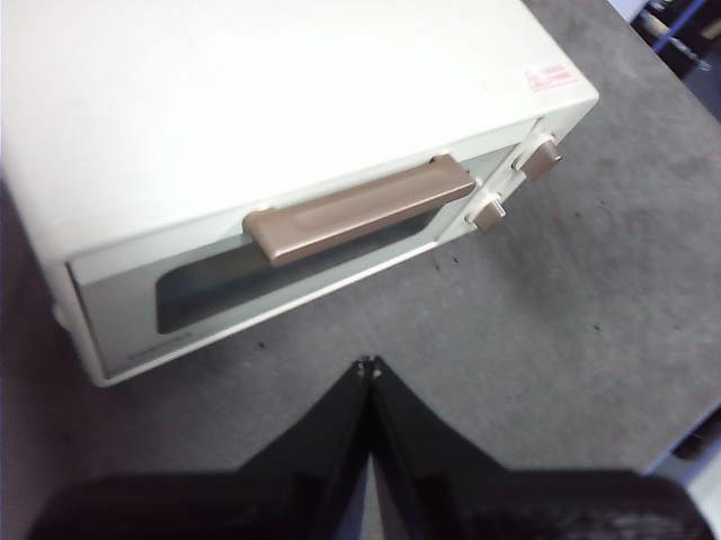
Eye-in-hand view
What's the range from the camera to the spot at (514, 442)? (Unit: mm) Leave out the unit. 442
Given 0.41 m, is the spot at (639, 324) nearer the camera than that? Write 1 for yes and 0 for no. 0
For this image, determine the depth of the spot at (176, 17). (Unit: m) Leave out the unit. 0.269
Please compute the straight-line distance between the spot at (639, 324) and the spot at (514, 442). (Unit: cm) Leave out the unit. 22.5
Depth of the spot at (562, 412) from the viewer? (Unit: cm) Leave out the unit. 47.2
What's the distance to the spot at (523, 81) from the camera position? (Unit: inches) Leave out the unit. 13.3
